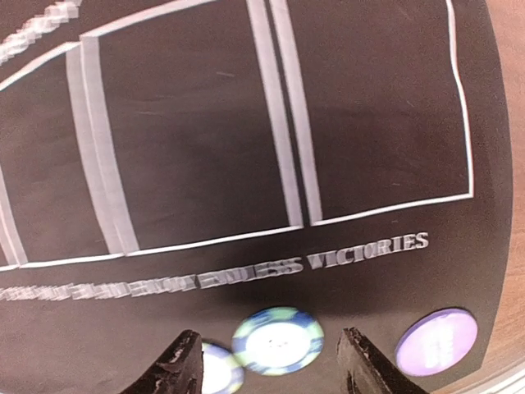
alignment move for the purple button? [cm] right by 8.9, down by 2.5
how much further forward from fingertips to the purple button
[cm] 1.0
